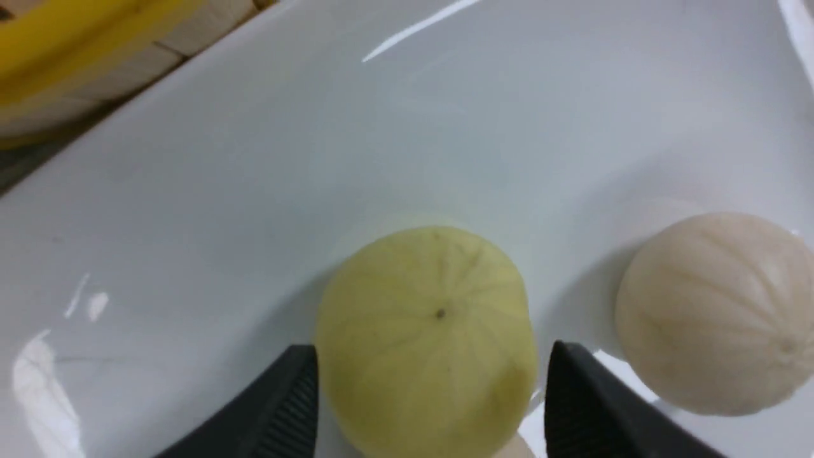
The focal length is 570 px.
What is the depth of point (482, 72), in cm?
14.5
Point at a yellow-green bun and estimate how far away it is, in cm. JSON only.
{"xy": [433, 318], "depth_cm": 11.4}
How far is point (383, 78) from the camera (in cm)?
14.0
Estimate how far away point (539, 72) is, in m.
0.148
